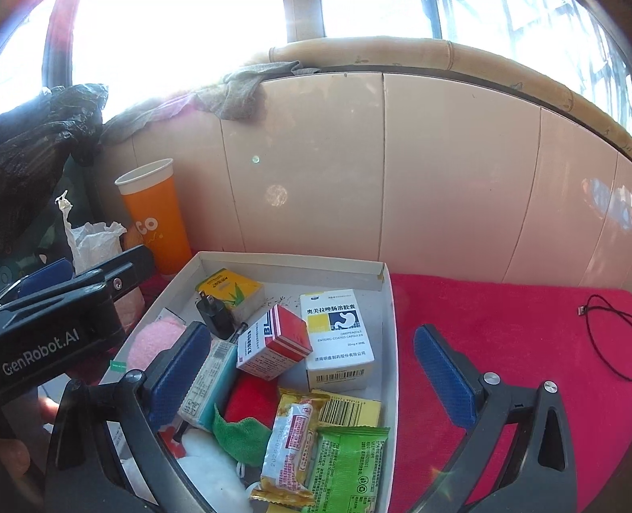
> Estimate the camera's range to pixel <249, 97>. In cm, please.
22.5 cm
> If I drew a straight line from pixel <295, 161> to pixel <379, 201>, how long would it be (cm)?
10.9 cm
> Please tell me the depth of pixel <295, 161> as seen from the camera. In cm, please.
27.5 cm
